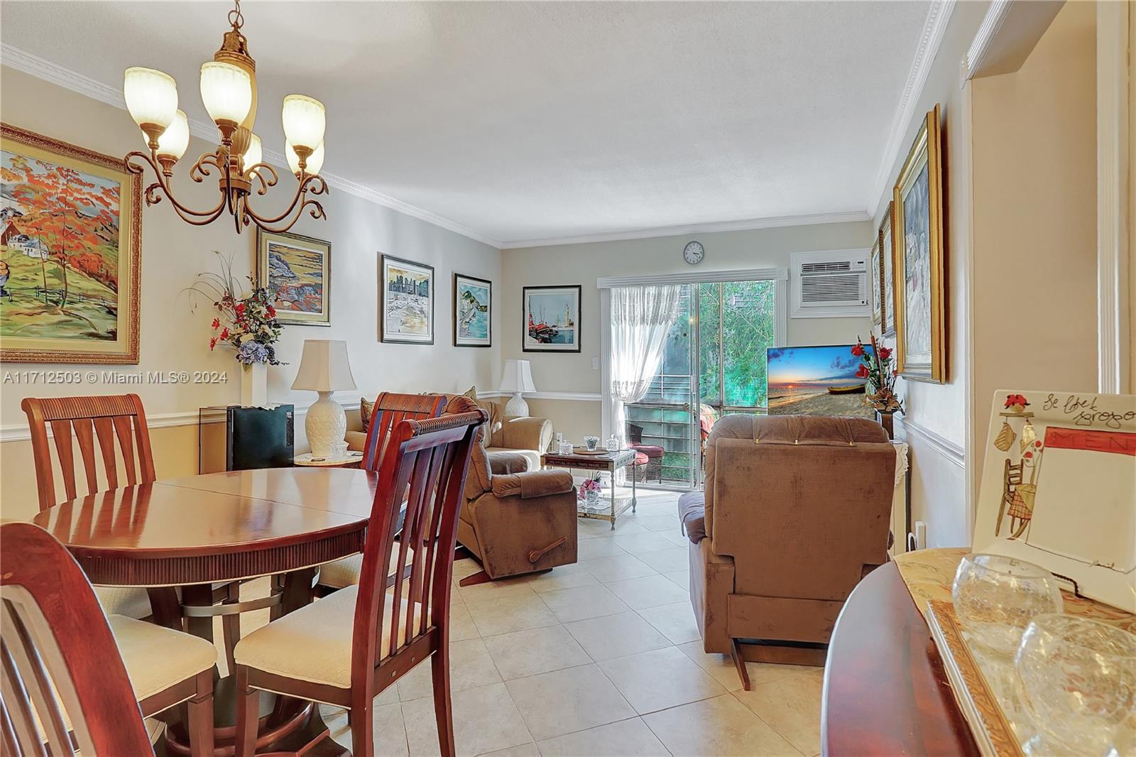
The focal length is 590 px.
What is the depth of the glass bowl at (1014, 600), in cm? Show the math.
Opposite edges: (952, 604), (1064, 604)
Physical size: about 12.6 cm
Apparent size = 1064 - 952 = 112 px
Distance = focal length * physical size / apparent size = 590 * 12.6 / 112 = 66.4 cm
